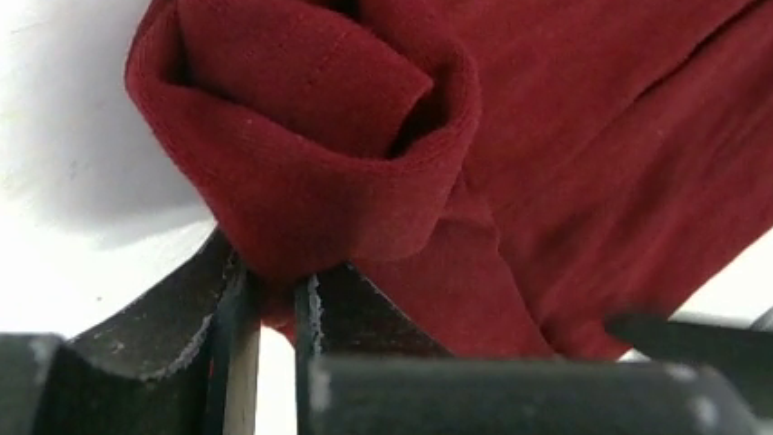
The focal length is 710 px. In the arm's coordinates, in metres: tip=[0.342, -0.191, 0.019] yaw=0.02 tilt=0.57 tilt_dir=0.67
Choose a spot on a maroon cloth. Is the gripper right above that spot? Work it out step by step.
Maroon cloth: pixel (554, 28)
Spot straight below the gripper: (270, 199)
Offset right in the picture ≈ 0.072 m
Offset up in the picture ≈ 0.029 m
Picture right, in the arm's axes = (cos(yaw), sin(yaw)) = (cos(0.02), sin(0.02)) = (1.000, 0.020)
Picture up, in the arm's axes = (-sin(yaw), cos(yaw)) = (-0.020, 1.000)
Move = offset right × picture right + offset up × picture up = 0.072 × (1.000, 0.020) + 0.029 × (-0.020, 1.000) = (0.071, 0.030) m
Goal = tip + move = (0.342, -0.191) + (0.071, 0.030) = (0.413, -0.161) m
Length of the move = √(0.071² + 0.030²) = 0.077 m
Lined up (within 0.02 m)? 0.077 ≥ 0.02, so no
